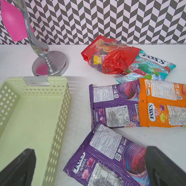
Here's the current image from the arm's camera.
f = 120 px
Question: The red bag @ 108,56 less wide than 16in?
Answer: Yes.

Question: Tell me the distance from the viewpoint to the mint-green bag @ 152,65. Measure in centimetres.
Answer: 40.7cm.

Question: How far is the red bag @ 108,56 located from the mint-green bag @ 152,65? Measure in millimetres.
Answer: I'd say 146mm.

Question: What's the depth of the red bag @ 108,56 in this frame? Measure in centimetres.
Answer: Roughly 41.0cm from the viewpoint.

